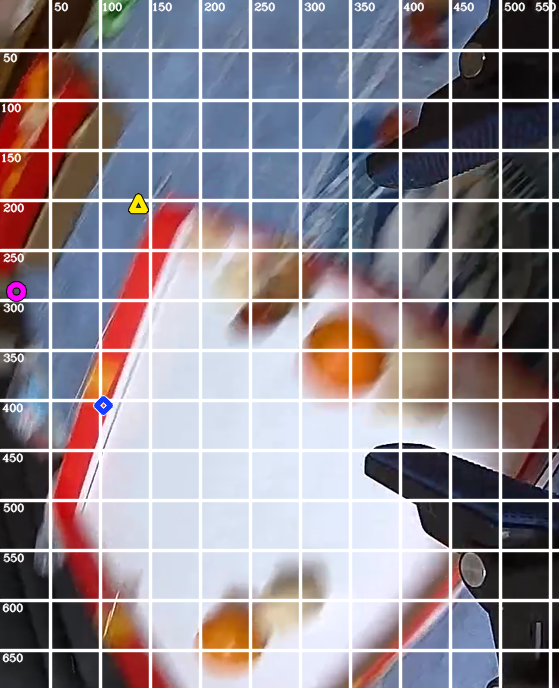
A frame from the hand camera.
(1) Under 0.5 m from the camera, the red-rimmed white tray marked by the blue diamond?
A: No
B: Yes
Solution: B
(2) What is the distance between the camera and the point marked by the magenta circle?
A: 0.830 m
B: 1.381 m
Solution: B
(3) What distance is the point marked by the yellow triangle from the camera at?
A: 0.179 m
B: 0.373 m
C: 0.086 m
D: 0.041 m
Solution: B
